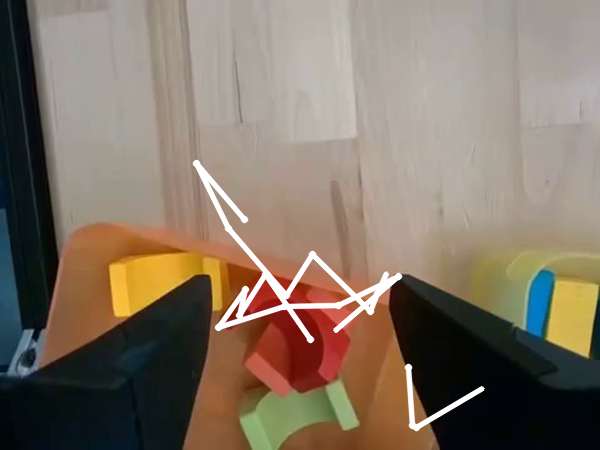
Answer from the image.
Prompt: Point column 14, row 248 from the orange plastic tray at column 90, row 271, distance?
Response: 8.3 centimetres

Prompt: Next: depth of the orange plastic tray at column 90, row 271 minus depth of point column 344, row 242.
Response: -5.1 centimetres

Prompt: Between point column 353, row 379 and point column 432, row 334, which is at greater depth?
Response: Point column 353, row 379

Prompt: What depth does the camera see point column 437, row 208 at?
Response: 24.7 centimetres

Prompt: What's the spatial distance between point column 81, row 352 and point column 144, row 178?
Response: 19.2 centimetres

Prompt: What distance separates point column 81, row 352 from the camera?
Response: 6.3 centimetres

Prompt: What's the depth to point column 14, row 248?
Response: 23.7 centimetres

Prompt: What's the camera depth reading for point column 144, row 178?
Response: 23.9 centimetres

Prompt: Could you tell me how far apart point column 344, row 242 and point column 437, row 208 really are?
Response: 5.8 centimetres

